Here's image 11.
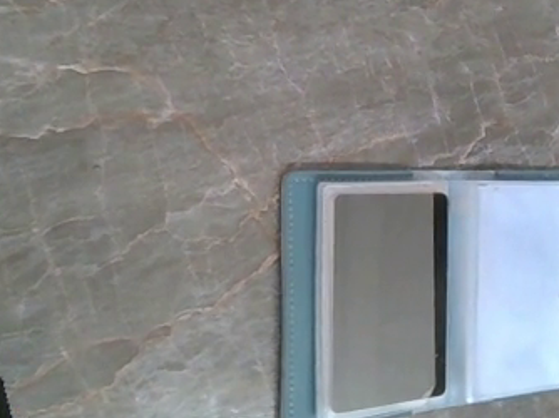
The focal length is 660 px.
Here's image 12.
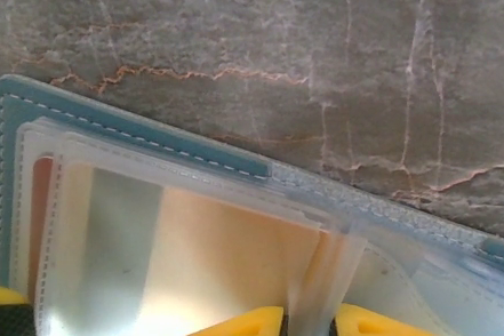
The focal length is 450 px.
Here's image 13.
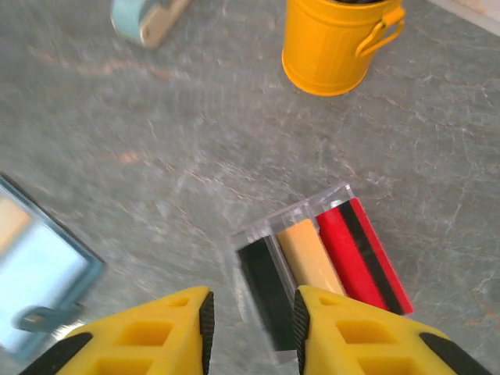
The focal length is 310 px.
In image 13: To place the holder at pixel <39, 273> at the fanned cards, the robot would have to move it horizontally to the right in the image.
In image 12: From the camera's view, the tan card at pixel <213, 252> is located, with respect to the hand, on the left.
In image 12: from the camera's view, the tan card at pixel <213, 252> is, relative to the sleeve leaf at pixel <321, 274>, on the left.
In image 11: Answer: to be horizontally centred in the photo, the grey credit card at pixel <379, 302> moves left.
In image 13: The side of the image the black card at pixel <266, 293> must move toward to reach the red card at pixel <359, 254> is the right.
